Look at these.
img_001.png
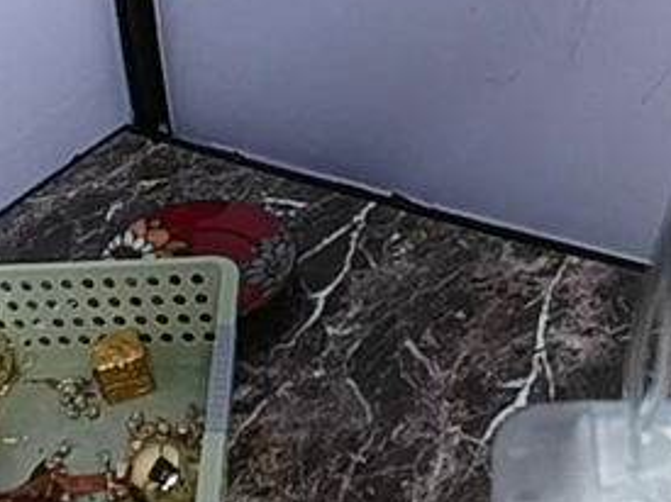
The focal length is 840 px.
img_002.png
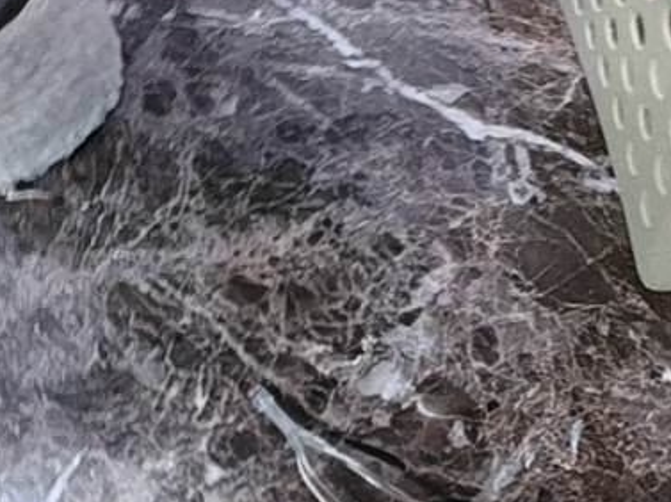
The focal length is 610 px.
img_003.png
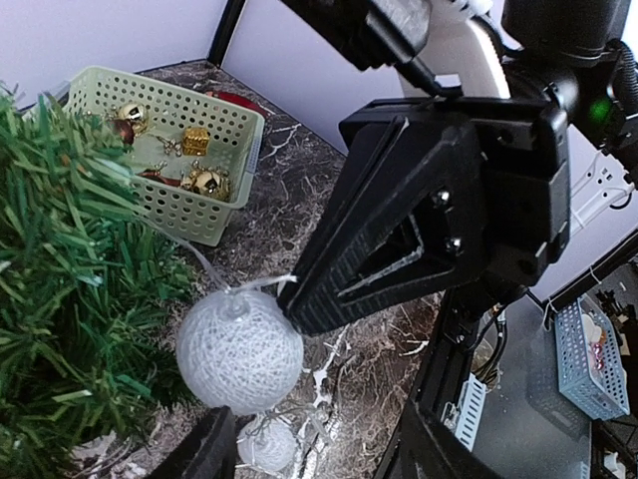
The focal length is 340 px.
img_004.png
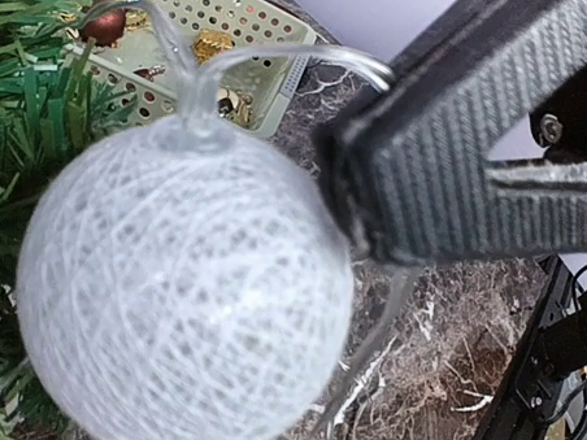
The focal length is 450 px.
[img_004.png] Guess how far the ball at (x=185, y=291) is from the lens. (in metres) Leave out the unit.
0.046

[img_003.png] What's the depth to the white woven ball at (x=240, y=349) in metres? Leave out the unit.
0.104

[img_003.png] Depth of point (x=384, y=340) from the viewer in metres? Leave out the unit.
0.424

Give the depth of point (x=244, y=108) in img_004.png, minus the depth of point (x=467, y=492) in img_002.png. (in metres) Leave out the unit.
0.238

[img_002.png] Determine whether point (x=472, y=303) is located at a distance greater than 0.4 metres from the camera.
no

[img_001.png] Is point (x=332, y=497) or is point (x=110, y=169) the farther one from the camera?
point (x=110, y=169)

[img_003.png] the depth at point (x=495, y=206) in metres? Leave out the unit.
0.113

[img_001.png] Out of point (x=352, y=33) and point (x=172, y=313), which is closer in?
point (x=172, y=313)

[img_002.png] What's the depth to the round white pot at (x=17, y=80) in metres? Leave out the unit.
0.167

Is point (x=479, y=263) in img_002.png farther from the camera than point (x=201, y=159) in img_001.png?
no

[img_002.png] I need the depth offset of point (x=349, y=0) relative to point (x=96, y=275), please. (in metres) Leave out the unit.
0.035

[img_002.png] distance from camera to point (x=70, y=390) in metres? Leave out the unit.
0.169

